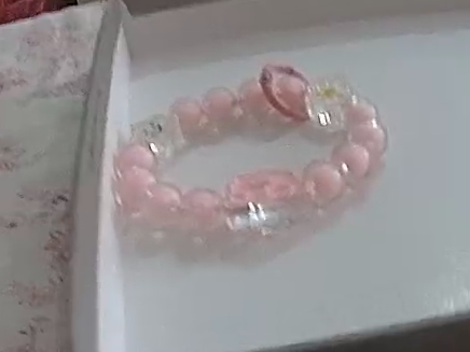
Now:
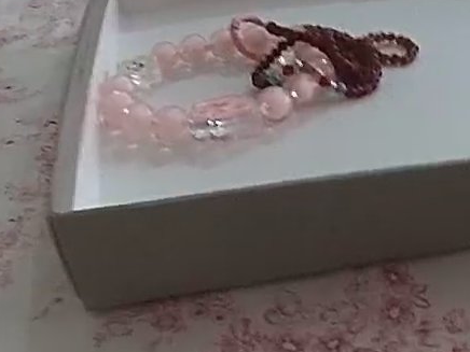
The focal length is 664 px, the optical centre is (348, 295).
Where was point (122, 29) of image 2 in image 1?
[134, 77]
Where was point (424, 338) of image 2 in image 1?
out of view
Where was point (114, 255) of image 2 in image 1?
out of view
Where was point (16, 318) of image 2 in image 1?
out of view
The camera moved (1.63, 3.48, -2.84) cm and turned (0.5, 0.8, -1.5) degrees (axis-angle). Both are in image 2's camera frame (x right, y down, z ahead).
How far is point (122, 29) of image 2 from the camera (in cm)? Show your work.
Match in image 1: (134, 77)
Lens distortion: too large to triangulate
Depth by eye ≈ 28.3 cm
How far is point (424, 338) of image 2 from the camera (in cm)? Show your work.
Match in image 1: out of view, so can't triangulate
Depth by eye ≈ 16.9 cm
